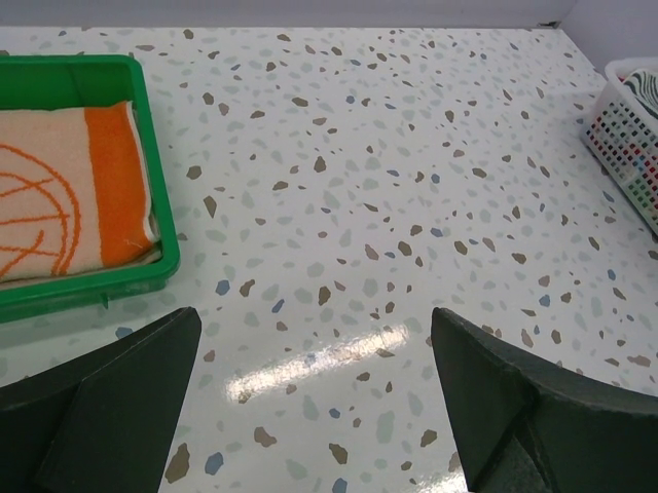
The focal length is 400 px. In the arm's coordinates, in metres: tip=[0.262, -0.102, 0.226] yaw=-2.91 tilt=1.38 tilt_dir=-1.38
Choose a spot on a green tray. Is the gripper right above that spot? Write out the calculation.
Green tray: pixel (35, 82)
Going straight down, the gripper lands at: (265, 408)
Offset right in the picture ~ -0.245 m
Offset up in the picture ~ 0.273 m
Picture right, in the arm's axes = (cos(yaw), sin(yaw)) = (cos(-2.91), sin(-2.91)) = (-0.973, -0.230)
Picture up, in the arm's axes = (-sin(yaw), cos(yaw)) = (0.230, -0.973)
Move = offset right * picture right + offset up * picture up = -0.245 * (-0.973, -0.230) + 0.273 * (0.230, -0.973) = (0.301, -0.209) m
Target = tip + move = (0.262, -0.102) + (0.301, -0.209) = (0.563, -0.311) m
Distance to move = sqrt(0.301**2 + (-0.209)**2) = 0.366 m
Lined up (within 0.02 m)? 0.366 >= 0.02, so no
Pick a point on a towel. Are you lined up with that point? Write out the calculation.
Towel: pixel (74, 182)
Going straight down, the gripper lands at: (265, 408)
Offset right in the picture ~ -0.189 m
Offset up in the picture ~ 0.179 m
Picture right, in the arm's axes = (cos(yaw), sin(yaw)) = (cos(-2.91), sin(-2.91)) = (-0.973, -0.230)
Picture up, in the arm's axes = (-sin(yaw), cos(yaw)) = (0.230, -0.973)
Move = offset right * picture right + offset up * picture up = -0.189 * (-0.973, -0.230) + 0.179 * (0.230, -0.973) = (0.225, -0.131) m
Target = tip + move = (0.262, -0.102) + (0.225, -0.131) = (0.487, -0.233) m
Distance to move = sqrt(0.225**2 + (-0.131)**2) = 0.260 m
Lined up (within 0.02 m)? 0.260 >= 0.02, so no
